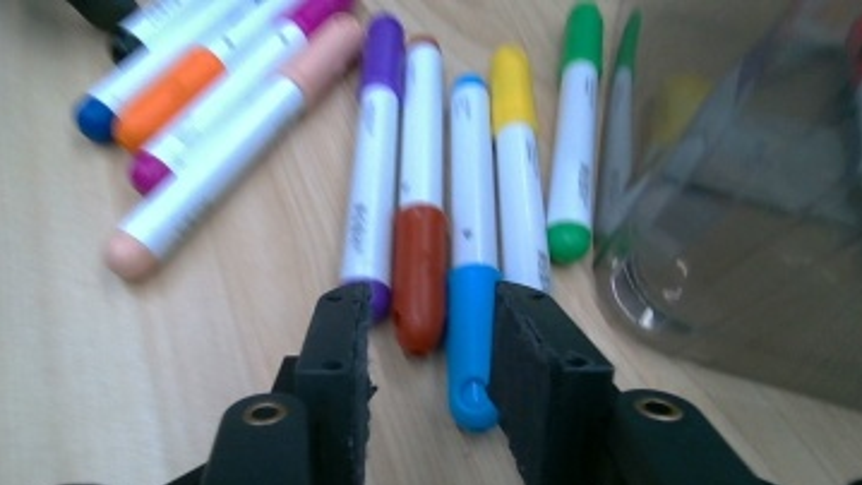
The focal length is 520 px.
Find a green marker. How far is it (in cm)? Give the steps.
Position in the image: (570, 190)
Edge pixels: (554, 132), (595, 134)
Apparent span = sqrt((595 - 554)^2 + (134 - 132)^2) = 41 px
True span ≈ 1.4 cm
Depth = focal length * true span / apparent span = 520 * 1.4 / 41 = 17.8 cm
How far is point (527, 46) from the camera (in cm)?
23.2
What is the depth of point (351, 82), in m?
0.212
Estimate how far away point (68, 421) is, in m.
0.141
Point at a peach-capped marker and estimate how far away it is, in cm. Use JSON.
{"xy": [157, 224], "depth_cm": 15.8}
